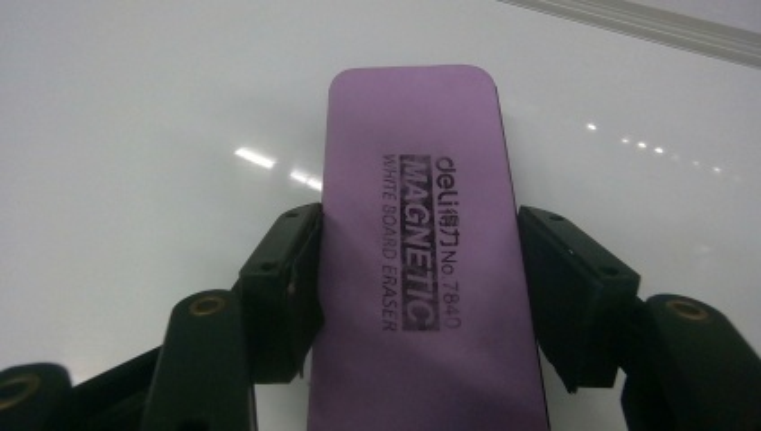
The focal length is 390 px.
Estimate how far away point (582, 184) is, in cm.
13.5
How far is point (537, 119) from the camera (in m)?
0.146
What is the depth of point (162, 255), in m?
0.129
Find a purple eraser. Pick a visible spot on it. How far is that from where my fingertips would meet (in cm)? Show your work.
Where the fingertips would meet: at (410, 238), depth ≈ 11.2 cm
Purple eraser: at (426, 361), depth ≈ 7.8 cm
Ahead = object depth − fingertip depth = 7.8 − 11.2 = -3.4 cm
Right of the fingertips ≈ 0.0 cm
Down from the fingertips ≈ 2.3 cm
Straight-line distance = √(ahead² + right² + down²) = √((-3.4)² + 0.0² + 2.3²) = 4.1 cm
